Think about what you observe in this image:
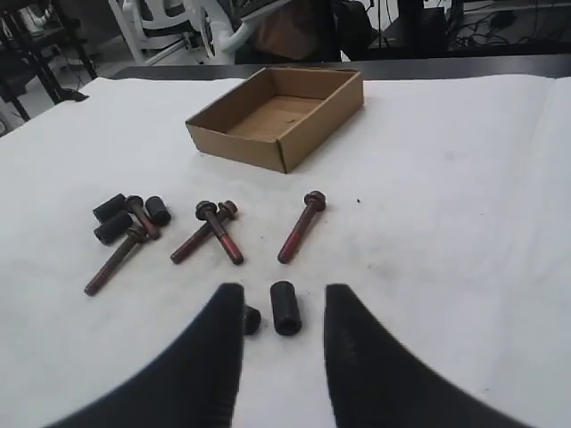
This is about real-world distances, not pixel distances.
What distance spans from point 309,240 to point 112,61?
14.817 ft

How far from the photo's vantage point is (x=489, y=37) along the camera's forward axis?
2.416 m

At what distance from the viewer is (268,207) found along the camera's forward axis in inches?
16.03

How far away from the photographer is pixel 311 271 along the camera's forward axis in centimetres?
32.8

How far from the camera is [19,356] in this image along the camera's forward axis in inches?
13.33

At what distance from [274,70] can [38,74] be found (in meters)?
1.969

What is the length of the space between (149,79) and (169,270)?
56.0 centimetres

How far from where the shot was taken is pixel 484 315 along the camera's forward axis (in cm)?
26.4

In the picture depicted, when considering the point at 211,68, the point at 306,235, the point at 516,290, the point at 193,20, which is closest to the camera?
the point at 516,290

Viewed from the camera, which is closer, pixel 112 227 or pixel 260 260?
pixel 260 260

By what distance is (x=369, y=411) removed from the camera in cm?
7.2

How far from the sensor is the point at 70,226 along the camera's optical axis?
1.551 ft

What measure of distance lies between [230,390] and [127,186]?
0.449 metres

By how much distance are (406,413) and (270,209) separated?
13.49 inches

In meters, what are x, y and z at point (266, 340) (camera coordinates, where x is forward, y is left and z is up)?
(0.291, 0.014, -0.096)

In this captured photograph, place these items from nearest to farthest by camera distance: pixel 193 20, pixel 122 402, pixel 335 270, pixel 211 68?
pixel 122 402 → pixel 335 270 → pixel 211 68 → pixel 193 20

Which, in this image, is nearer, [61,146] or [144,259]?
[144,259]

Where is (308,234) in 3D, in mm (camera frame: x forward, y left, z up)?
(362, -18, -33)

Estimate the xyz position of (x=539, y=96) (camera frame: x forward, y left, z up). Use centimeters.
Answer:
(43.7, -25.0, 9.8)

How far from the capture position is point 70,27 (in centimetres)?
218.1

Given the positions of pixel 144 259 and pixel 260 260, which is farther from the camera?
pixel 144 259

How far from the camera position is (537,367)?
0.232 meters

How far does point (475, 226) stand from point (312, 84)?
0.305 m
